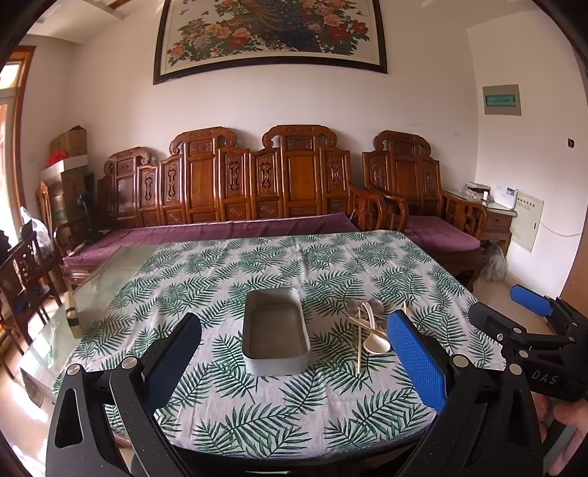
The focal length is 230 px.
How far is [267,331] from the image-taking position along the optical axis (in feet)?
1.54

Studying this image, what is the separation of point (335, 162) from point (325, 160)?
7.1 cm

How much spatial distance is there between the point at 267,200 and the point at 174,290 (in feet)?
3.47

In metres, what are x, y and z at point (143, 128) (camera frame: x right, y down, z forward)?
(-1.187, -0.893, 1.386)

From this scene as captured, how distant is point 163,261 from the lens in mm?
772

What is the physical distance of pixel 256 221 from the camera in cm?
150.2

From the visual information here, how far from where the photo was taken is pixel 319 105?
1.46 metres

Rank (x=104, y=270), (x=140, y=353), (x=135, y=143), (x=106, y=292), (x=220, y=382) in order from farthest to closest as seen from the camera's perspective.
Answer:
(x=135, y=143) → (x=104, y=270) → (x=106, y=292) → (x=140, y=353) → (x=220, y=382)

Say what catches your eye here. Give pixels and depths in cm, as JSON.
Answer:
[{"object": "carved wooden sofa", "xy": [257, 181], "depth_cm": 154.0}, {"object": "tablecloth", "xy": [332, 263], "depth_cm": 74.6}, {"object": "empty grey metal tray", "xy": [275, 362], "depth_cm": 34.6}]

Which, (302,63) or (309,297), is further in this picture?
(302,63)

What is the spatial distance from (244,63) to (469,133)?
6.649ft

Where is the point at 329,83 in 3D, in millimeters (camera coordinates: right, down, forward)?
(258, -1143, 1396)

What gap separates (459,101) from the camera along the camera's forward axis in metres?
1.43

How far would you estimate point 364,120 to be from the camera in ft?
4.93

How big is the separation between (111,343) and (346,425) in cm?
53.8

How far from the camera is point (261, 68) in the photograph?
1.33 metres

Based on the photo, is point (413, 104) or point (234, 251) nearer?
point (234, 251)

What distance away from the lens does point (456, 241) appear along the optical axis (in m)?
1.12
